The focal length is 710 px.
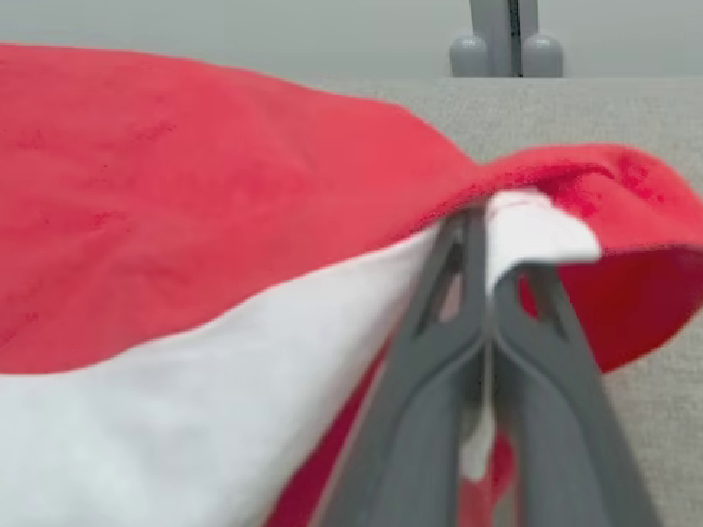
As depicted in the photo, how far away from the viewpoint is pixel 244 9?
0.705 meters

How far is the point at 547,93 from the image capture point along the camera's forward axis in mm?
350

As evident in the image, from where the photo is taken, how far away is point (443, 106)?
0.358 meters

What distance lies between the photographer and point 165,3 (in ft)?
2.397

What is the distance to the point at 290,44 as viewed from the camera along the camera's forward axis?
2.353 feet

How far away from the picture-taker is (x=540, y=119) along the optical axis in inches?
12.90

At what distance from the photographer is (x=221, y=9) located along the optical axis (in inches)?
28.09

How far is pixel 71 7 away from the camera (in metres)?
0.772

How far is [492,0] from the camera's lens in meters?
0.617
